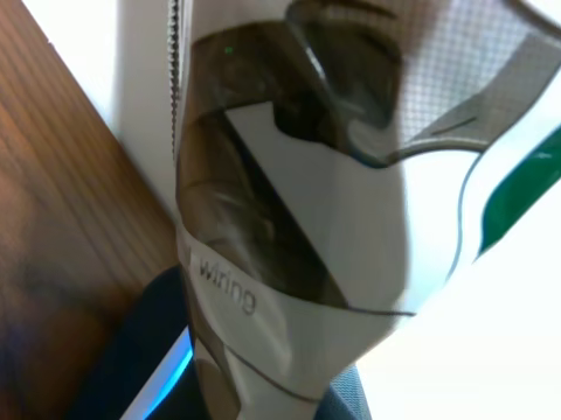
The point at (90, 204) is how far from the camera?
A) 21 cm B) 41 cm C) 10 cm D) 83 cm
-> A
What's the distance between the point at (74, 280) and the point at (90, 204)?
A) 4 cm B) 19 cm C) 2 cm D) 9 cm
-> A
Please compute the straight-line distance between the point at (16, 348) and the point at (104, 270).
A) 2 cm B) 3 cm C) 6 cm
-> C
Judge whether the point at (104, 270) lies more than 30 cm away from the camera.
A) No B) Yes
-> A
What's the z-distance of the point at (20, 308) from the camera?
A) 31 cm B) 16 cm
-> B
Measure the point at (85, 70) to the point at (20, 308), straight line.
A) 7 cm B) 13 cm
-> B
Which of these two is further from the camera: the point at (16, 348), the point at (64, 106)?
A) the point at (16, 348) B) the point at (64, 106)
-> B
